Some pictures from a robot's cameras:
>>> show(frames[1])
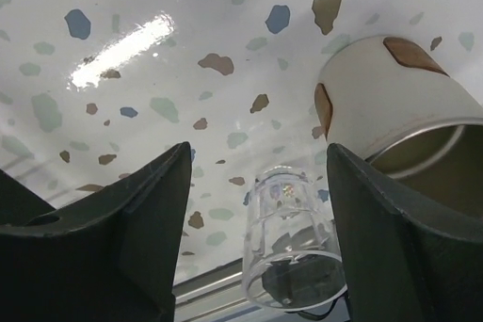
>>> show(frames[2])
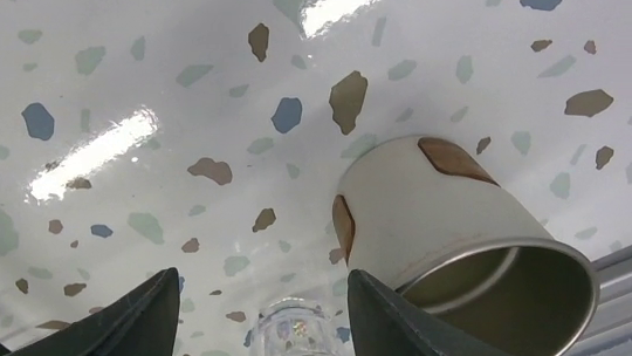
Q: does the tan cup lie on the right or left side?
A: right
